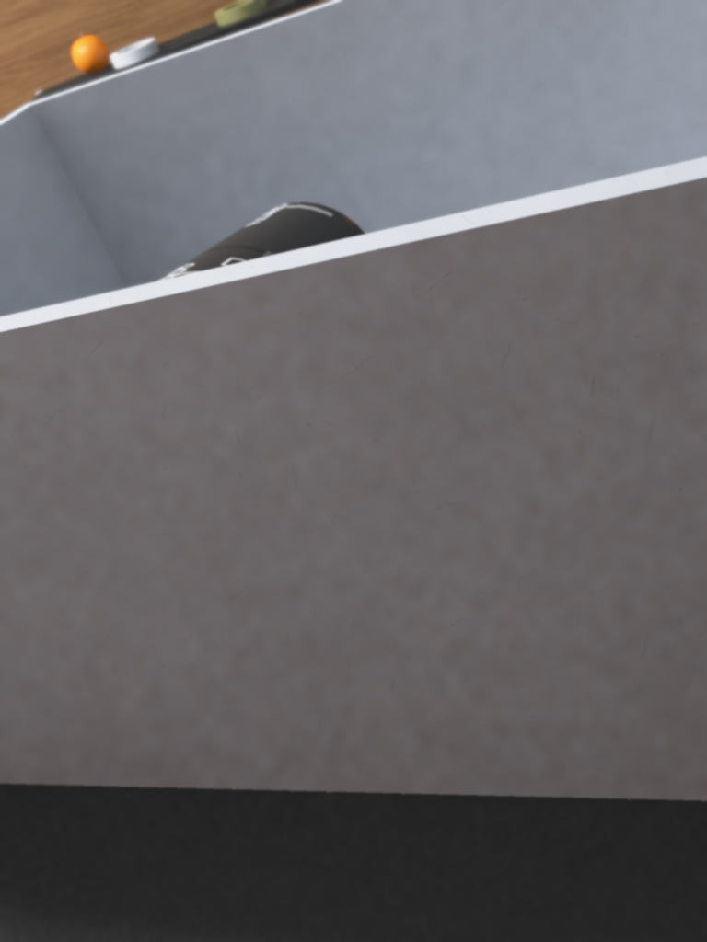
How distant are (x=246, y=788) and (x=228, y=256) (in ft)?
0.572

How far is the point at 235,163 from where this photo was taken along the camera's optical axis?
1.501ft

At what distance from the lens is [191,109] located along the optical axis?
0.444 m

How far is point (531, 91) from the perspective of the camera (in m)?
0.403

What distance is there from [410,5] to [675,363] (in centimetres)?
30.8

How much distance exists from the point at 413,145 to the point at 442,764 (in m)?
0.306

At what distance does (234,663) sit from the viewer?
239 millimetres

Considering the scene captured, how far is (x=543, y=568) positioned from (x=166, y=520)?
0.088 meters

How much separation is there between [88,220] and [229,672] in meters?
0.344

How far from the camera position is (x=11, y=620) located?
24.9 cm

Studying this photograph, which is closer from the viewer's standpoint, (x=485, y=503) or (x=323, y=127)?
(x=485, y=503)

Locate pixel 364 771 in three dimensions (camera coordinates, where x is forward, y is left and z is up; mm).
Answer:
(259, -3, -90)

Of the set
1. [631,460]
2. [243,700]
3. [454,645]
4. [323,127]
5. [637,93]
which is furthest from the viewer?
[323,127]

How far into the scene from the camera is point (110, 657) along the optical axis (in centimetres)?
25.0

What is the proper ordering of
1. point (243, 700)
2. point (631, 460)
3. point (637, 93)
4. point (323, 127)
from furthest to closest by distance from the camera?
point (323, 127) → point (637, 93) → point (243, 700) → point (631, 460)

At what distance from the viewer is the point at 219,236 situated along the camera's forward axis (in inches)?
19.19

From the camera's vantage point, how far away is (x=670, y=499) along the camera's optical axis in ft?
0.560

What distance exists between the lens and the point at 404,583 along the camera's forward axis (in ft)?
0.666

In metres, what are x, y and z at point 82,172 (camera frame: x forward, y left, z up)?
(0.481, 0.150, 0.165)

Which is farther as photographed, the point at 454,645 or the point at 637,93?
the point at 637,93

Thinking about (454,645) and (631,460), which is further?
(454,645)

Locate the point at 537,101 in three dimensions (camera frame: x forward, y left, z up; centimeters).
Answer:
(40.6, -8.6, 17.2)

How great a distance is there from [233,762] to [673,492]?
0.168 metres
